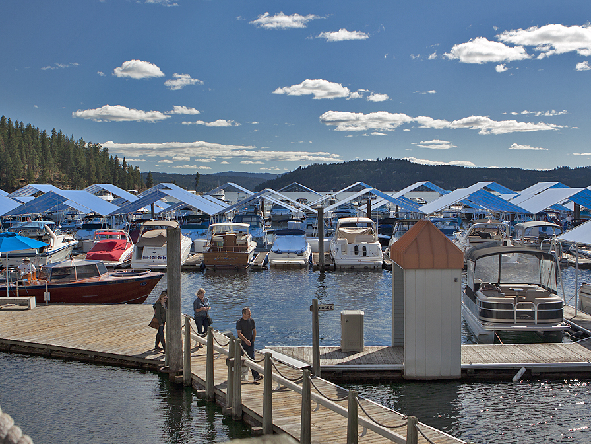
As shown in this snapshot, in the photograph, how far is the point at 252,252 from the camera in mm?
32289

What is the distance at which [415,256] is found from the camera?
10.8 metres

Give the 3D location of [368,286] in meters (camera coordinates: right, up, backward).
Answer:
(3.48, -3.07, -24.22)

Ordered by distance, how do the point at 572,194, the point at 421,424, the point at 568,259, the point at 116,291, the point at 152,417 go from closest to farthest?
the point at 421,424 → the point at 152,417 → the point at 116,291 → the point at 568,259 → the point at 572,194

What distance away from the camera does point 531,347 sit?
506 inches

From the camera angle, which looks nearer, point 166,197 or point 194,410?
point 194,410

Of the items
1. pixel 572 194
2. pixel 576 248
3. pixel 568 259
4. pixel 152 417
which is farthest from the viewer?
pixel 572 194

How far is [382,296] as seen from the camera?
21988 mm

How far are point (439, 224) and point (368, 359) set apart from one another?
3165cm

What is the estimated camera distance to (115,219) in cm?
5124

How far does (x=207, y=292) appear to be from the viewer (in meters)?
23.0

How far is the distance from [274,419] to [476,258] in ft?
29.4

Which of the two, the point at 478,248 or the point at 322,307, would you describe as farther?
the point at 478,248

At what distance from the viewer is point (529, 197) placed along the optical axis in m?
46.2

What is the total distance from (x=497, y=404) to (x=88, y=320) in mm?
11981

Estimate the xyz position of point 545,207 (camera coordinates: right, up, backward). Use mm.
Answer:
(18535, 1048, -37797)

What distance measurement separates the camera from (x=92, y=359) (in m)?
13.0

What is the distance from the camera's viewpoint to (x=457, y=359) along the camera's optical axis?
11.1 metres

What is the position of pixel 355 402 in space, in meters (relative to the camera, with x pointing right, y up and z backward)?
(0.81, -2.45, -6.90)

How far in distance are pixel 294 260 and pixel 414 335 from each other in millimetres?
17937

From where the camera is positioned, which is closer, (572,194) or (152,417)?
(152,417)

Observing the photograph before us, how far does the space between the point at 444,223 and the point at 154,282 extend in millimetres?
28745

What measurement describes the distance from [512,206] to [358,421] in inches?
1265
